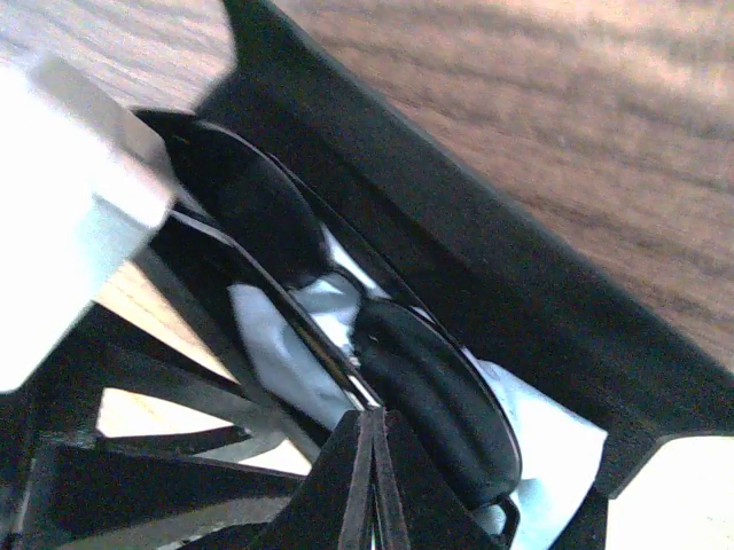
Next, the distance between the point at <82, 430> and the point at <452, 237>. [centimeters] That's roughly 11.5 centimetres.
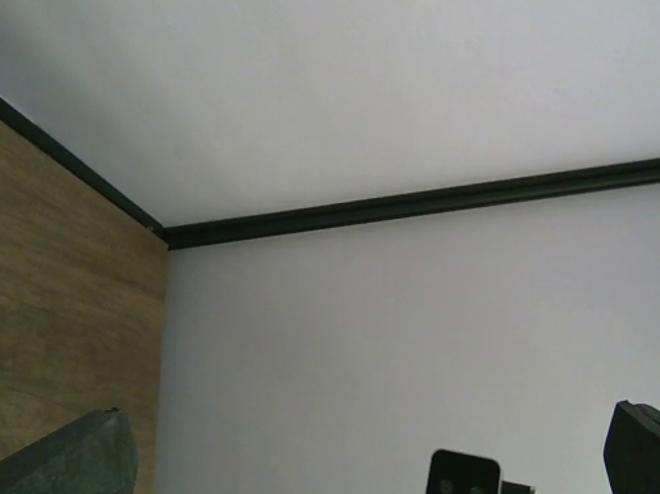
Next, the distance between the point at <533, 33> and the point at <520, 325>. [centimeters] That's roughly 39.3 centimetres.
